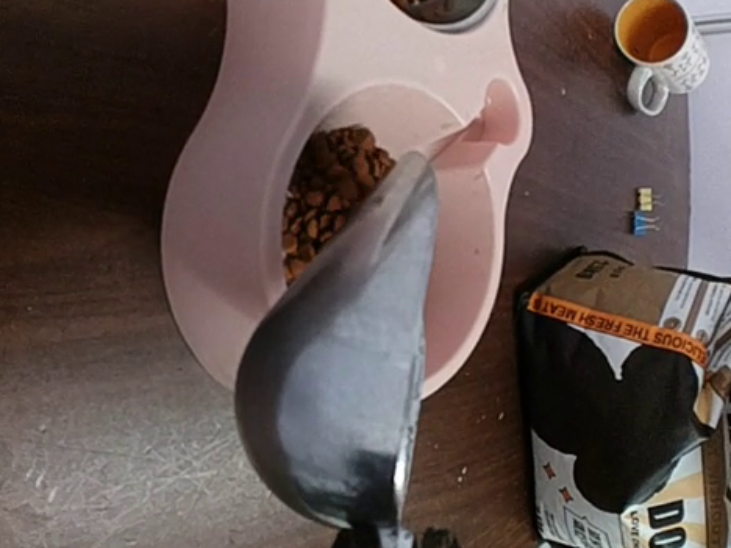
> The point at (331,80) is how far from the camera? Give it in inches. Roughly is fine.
7
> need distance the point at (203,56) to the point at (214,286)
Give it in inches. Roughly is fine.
4
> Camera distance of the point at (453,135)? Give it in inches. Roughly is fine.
9
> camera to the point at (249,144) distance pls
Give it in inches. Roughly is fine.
7
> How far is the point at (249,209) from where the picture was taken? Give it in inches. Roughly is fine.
6
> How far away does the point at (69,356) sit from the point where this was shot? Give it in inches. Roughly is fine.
6
